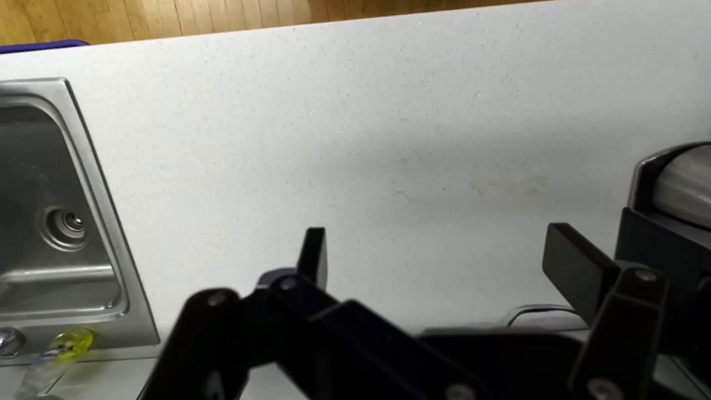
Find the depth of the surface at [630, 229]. around 673 mm
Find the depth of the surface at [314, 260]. around 130 mm
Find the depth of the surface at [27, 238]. around 793 mm
